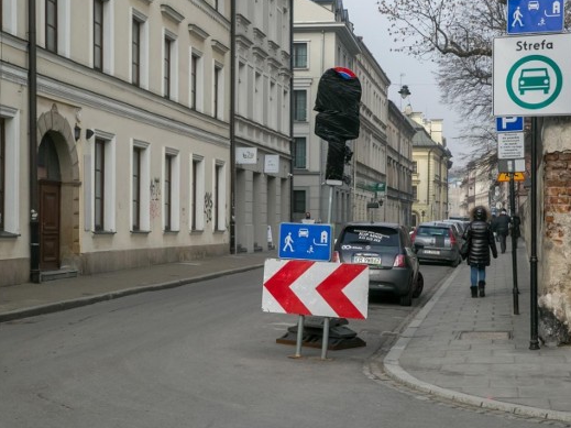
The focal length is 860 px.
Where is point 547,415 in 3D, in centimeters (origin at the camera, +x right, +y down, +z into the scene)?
(207, 159, 682)

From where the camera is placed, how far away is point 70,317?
13.5 metres

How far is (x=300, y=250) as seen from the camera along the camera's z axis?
9.98 meters

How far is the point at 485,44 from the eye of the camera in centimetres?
2927

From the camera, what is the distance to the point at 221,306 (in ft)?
50.3

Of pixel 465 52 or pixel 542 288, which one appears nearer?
pixel 542 288

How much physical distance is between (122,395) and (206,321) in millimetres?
5656

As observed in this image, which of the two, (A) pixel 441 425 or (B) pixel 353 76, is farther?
(B) pixel 353 76

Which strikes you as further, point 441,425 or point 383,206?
point 383,206

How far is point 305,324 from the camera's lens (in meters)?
11.0

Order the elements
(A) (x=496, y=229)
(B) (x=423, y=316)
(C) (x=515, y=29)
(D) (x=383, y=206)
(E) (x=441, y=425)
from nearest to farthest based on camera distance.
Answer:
(E) (x=441, y=425) < (C) (x=515, y=29) < (B) (x=423, y=316) < (A) (x=496, y=229) < (D) (x=383, y=206)

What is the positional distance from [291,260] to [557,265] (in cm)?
310

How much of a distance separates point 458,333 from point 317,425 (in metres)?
5.62

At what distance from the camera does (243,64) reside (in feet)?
115

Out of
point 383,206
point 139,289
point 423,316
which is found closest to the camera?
point 423,316

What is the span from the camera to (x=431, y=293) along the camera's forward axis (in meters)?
19.3

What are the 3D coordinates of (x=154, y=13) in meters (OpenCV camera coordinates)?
(-3.90, -5.97, 25.48)

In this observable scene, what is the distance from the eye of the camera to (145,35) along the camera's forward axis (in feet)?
81.8

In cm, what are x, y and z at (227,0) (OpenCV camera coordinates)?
(-224, -819, 3283)

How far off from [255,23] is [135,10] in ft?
43.3

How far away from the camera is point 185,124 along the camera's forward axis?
2837 centimetres

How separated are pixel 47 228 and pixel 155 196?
5.88 m

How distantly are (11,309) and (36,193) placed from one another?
562cm
